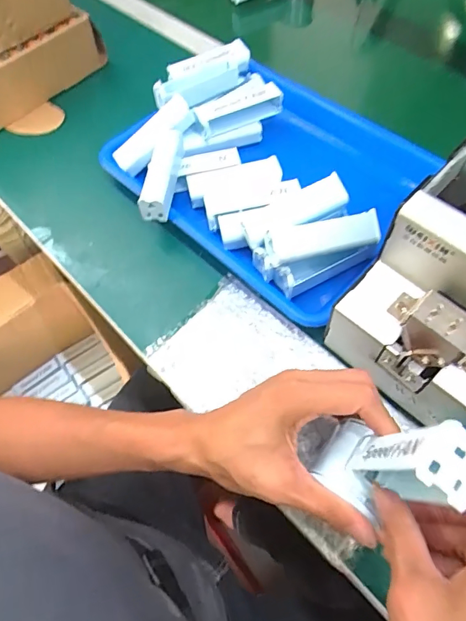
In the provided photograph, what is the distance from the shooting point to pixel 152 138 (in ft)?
1.544

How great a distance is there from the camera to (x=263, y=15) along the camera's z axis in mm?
685

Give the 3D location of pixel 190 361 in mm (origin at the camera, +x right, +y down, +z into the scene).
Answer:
(-39, 45, 404)

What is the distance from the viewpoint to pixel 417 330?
30.9 centimetres

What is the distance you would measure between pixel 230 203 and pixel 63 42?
340mm

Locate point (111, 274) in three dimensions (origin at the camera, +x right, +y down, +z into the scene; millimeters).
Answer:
(-128, -38, 458)

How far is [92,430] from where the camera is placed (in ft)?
1.130

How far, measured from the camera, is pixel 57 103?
1.914 feet

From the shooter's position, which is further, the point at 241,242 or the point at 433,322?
the point at 241,242

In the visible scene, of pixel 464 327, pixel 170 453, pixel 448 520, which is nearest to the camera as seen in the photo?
pixel 448 520

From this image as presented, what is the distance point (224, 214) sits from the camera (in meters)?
0.447

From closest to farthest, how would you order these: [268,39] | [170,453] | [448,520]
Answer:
[448,520] < [170,453] < [268,39]

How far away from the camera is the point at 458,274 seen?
31.3 cm

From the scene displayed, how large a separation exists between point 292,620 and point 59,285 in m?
0.630

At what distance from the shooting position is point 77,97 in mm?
605

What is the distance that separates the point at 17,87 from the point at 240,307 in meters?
0.418

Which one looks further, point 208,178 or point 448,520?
point 208,178

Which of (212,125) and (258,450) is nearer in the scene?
(258,450)

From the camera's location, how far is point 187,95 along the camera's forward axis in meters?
0.500

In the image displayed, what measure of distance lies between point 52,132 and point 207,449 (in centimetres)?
46.9

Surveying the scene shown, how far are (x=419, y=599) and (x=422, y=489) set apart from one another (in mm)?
78

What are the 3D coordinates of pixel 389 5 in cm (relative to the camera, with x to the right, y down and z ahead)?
(38.0, -73.7, 101.9)

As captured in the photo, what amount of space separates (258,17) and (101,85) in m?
0.286
